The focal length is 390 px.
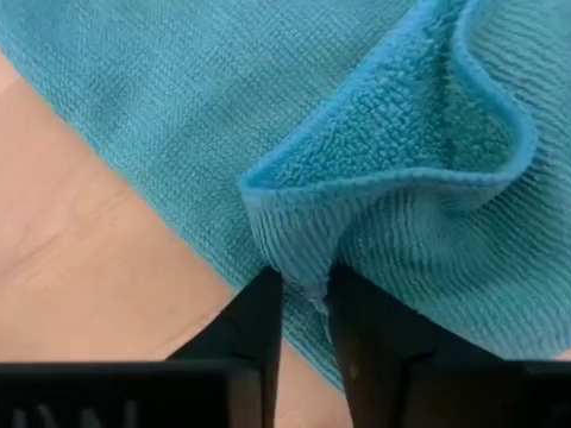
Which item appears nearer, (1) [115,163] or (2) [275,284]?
(2) [275,284]

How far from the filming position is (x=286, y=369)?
12.1 centimetres

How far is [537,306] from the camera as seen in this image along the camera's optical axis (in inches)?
4.08

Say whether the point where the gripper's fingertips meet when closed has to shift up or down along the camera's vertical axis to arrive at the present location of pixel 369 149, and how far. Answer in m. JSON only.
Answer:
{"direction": "up", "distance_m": 0.037}

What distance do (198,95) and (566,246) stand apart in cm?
10.7

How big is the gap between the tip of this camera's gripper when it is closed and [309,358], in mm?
21

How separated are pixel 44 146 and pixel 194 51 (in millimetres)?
55

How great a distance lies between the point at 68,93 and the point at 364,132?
0.086 metres

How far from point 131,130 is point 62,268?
0.162 ft

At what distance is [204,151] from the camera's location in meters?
0.111

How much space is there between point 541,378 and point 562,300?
0.083 meters

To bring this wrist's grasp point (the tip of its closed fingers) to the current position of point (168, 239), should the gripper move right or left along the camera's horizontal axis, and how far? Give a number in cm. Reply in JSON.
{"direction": "left", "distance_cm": 4.0}

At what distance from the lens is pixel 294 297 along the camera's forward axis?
0.352ft

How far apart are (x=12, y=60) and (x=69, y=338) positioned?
0.087 metres

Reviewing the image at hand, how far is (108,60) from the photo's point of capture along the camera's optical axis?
11.1cm

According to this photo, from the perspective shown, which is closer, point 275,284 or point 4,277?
point 275,284

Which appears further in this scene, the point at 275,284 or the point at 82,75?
the point at 82,75

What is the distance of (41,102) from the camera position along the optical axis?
115mm

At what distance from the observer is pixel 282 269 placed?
100mm

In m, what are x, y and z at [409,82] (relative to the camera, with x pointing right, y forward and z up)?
(0.032, 0.101, 0.034)

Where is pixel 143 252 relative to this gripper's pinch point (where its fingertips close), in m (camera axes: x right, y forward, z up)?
(-0.048, 0.008, 0.008)

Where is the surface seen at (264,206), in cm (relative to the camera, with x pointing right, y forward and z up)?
(-0.5, 9.6, 0.2)

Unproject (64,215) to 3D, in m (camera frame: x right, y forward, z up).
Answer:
(-0.069, 0.117, -0.001)

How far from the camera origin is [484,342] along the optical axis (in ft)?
0.344

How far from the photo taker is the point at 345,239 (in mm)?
103
